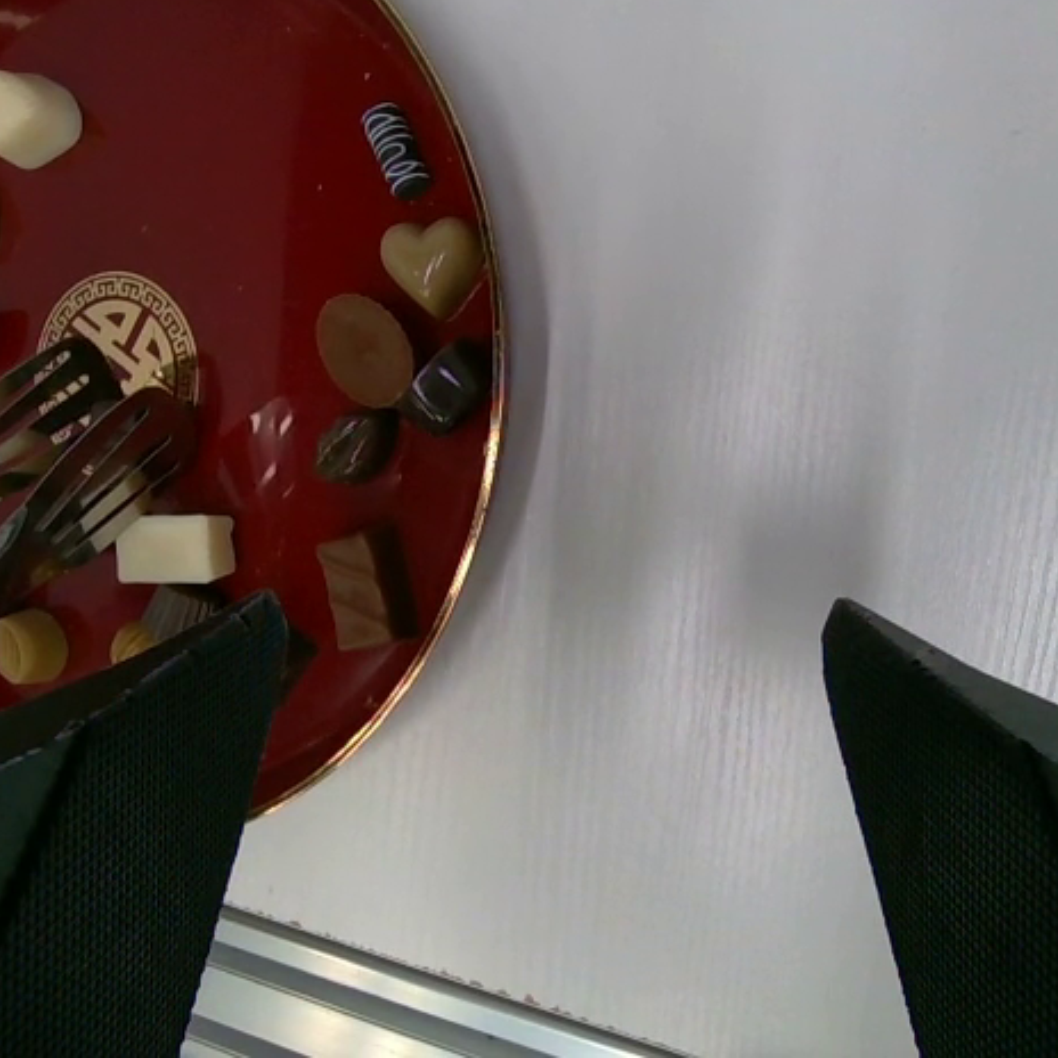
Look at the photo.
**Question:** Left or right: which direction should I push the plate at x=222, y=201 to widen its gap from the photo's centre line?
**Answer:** left

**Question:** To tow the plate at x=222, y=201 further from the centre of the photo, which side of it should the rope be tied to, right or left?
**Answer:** left

